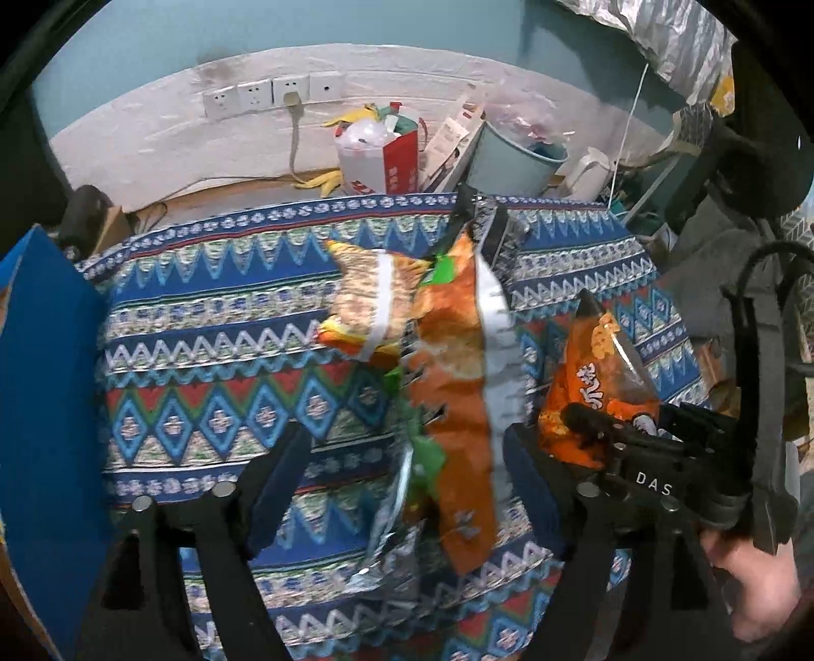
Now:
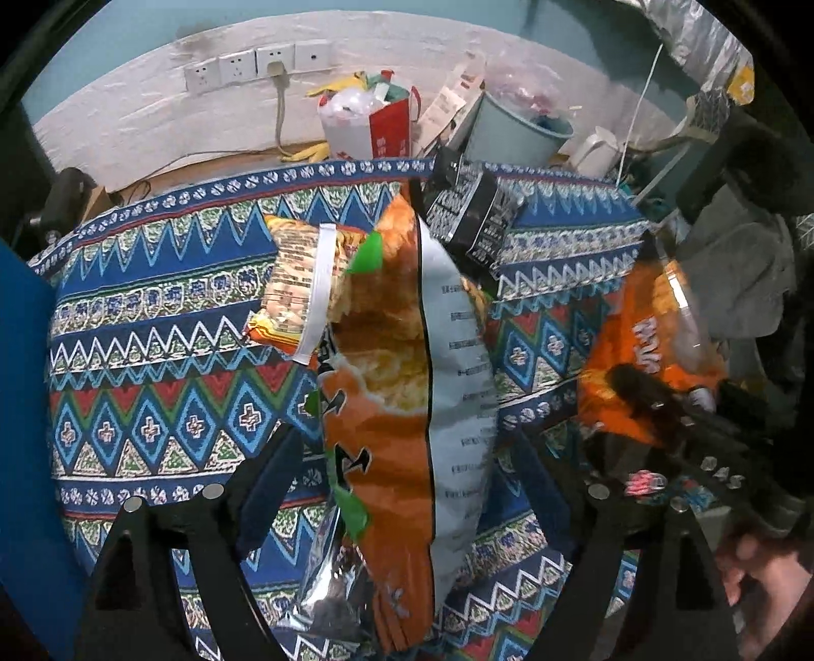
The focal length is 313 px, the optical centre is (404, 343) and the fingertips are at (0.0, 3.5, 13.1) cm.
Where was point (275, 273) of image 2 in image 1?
[344, 287]
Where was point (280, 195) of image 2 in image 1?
[331, 223]
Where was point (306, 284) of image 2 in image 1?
[372, 296]
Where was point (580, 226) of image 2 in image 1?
[576, 246]
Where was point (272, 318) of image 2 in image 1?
[344, 323]
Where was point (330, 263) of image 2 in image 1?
[389, 280]
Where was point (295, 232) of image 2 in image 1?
[358, 255]
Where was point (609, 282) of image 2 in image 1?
[602, 293]
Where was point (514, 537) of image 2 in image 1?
[520, 513]
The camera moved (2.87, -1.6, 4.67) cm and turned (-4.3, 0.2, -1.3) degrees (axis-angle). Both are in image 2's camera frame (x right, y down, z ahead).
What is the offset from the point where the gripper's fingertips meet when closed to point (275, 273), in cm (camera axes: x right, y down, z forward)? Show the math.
Same point in image 1: (344, 287)
Lens distortion: too large to triangulate
Depth by eye ≈ 14.7 cm
Right of the camera ≈ -6.6 cm
Down from the camera ≈ -3.6 cm
Offset = (right, down, depth) - fingertips = (-6.6, -3.6, 14.7) - (0.0, 3.5, 13.1) = (-6.6, -7.1, 1.6) cm
Would the fingertips close on that exact spot? no
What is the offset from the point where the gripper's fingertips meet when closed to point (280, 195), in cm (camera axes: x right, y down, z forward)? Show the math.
Same point in image 1: (331, 223)
Lens distortion: too large to triangulate
Depth by eye ≈ 19.5 cm
Right of the camera ≈ -9.0 cm
Down from the camera ≈ -10.7 cm
Offset = (right, down, depth) - fingertips = (-9.0, -10.7, 19.5) - (0.0, 3.5, 13.1) = (-9.0, -14.2, 6.4) cm
Would the fingertips close on that exact spot? no
